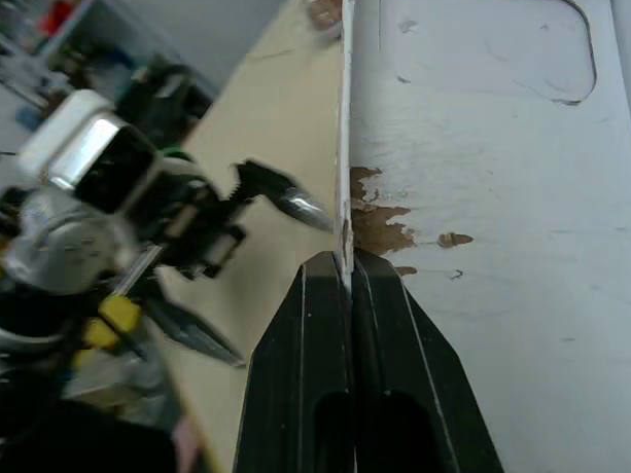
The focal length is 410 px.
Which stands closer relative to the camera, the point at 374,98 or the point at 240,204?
the point at 374,98

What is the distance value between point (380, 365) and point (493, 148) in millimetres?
101

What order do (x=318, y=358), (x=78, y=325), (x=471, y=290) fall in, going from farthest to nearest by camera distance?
1. (x=78, y=325)
2. (x=471, y=290)
3. (x=318, y=358)

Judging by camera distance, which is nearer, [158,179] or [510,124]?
[510,124]

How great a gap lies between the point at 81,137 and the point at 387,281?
16.0cm

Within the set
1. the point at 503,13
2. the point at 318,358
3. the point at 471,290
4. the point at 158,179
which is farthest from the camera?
the point at 158,179

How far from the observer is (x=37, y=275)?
25.7cm

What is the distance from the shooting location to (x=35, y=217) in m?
0.249

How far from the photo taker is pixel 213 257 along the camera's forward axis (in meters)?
0.245

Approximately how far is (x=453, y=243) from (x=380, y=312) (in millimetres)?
63

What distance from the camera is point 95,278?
289 millimetres

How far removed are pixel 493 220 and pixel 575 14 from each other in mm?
97

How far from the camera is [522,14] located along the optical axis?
0.153m

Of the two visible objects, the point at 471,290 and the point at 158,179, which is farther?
the point at 158,179

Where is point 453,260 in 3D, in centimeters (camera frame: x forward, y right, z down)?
(12.0, 4.0, 0.7)

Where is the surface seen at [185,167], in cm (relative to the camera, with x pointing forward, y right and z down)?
(22.9, -7.4, -3.9)

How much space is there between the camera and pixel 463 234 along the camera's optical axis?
0.123 m

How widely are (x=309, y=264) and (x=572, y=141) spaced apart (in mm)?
118

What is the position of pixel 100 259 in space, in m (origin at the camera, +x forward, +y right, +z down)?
(0.280, -0.151, 0.016)

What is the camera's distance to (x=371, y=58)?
13.7cm

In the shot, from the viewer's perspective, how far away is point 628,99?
155 millimetres

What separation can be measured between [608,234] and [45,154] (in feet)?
0.717

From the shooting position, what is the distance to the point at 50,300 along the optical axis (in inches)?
10.85
